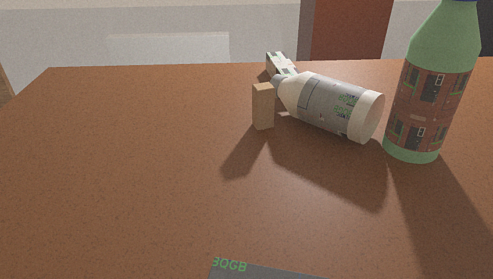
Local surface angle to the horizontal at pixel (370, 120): 90 degrees
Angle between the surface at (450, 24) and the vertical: 25 degrees
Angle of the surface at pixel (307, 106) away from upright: 11 degrees
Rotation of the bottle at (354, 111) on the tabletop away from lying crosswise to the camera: 41 degrees
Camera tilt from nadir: 55 degrees
